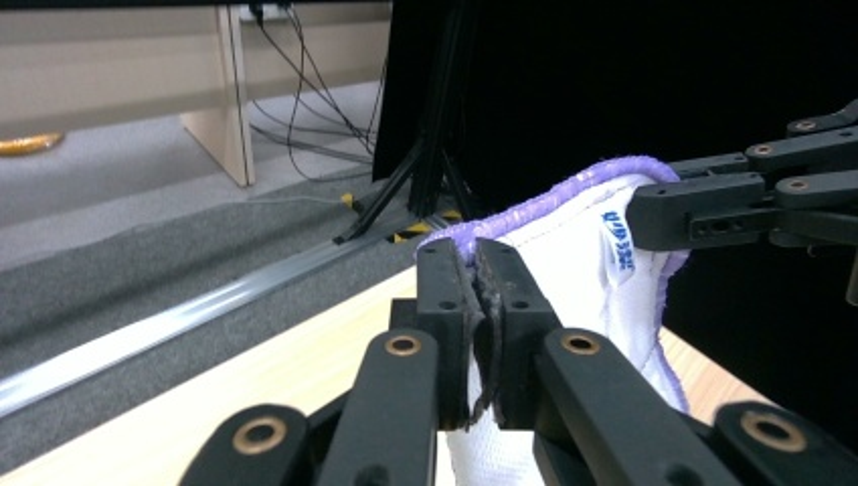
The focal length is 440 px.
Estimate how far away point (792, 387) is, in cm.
94.2
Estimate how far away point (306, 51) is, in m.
1.49
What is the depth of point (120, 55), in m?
1.14
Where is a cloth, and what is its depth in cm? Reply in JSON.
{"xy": [599, 278], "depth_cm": 13.9}
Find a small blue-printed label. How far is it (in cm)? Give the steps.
Location: (618, 235)
Opposite edges: (616, 210), (621, 281)
Span in the image = sqrt((621 - 616)^2 + (281 - 210)^2) = 71 px
Real span ≈ 2.4 cm
Distance = focal length * real span / span in the image = 440 * 2.4 / 71 = 14.9 cm
